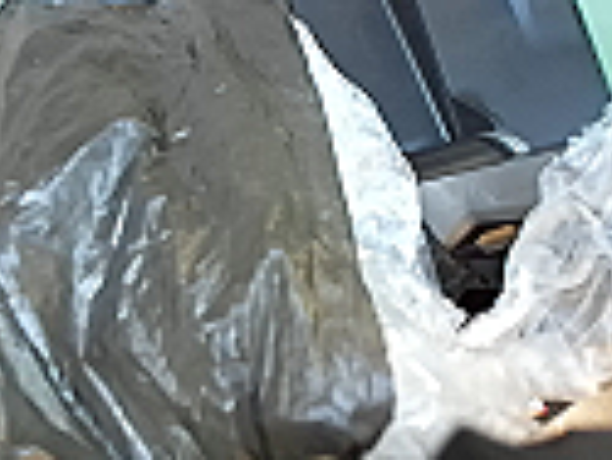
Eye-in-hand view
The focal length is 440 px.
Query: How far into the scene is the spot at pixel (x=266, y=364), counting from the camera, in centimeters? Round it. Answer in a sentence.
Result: The range from the camera to the spot at pixel (x=266, y=364) is 12 centimeters.
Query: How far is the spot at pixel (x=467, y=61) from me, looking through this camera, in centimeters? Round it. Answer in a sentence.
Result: Seen from the camera, the spot at pixel (x=467, y=61) lies at a depth of 50 centimeters.
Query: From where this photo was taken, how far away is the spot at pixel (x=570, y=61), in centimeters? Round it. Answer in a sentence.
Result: The range from the camera to the spot at pixel (x=570, y=61) is 53 centimeters.
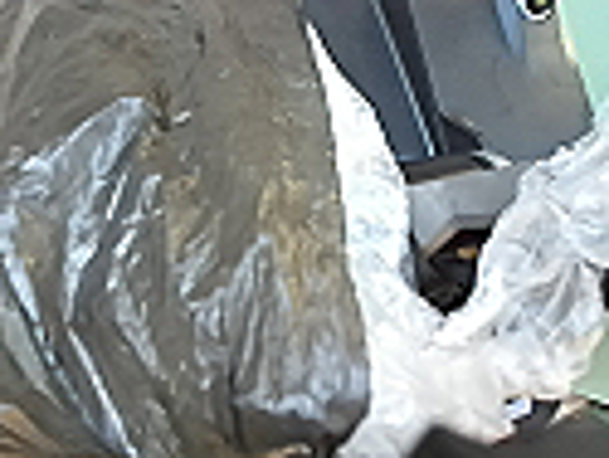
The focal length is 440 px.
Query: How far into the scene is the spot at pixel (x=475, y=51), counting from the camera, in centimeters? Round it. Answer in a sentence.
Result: The range from the camera to the spot at pixel (x=475, y=51) is 53 centimeters.
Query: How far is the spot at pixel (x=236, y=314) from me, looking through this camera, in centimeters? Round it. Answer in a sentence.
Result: Seen from the camera, the spot at pixel (x=236, y=314) lies at a depth of 12 centimeters.
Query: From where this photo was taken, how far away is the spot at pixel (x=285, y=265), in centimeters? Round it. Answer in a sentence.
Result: The range from the camera to the spot at pixel (x=285, y=265) is 12 centimeters.
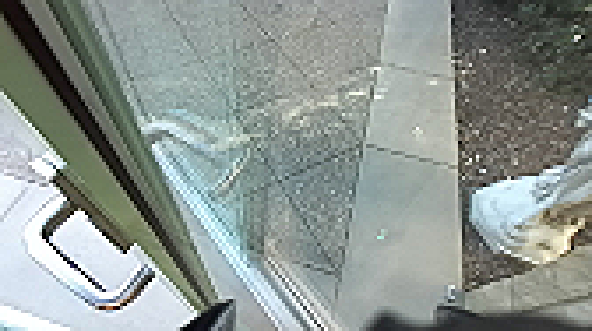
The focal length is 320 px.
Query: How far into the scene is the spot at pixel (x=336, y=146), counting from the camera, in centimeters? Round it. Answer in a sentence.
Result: The range from the camera to the spot at pixel (x=336, y=146) is 124 centimeters.
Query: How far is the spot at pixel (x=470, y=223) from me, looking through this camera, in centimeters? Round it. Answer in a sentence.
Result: Seen from the camera, the spot at pixel (x=470, y=223) lies at a depth of 145 centimeters.
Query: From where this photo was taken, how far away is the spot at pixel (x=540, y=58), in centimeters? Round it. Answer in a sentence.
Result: The range from the camera to the spot at pixel (x=540, y=58) is 193 centimeters.
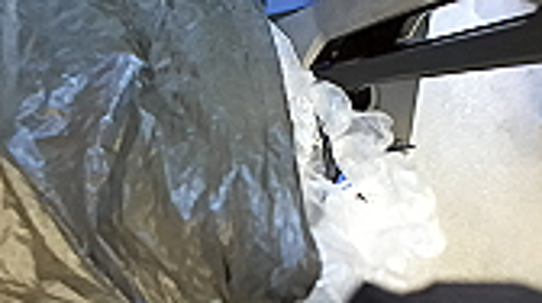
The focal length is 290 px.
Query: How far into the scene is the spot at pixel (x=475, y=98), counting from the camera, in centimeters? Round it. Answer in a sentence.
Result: The range from the camera to the spot at pixel (x=475, y=98) is 107 centimeters.
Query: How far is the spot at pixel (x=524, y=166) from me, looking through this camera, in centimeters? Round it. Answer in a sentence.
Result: Seen from the camera, the spot at pixel (x=524, y=166) lies at a depth of 121 centimeters.
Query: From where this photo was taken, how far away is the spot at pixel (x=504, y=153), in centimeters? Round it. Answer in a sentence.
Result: The range from the camera to the spot at pixel (x=504, y=153) is 116 centimeters.
